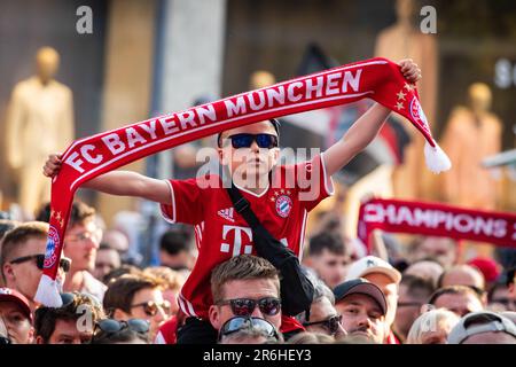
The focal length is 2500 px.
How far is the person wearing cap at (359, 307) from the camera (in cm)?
1240.3
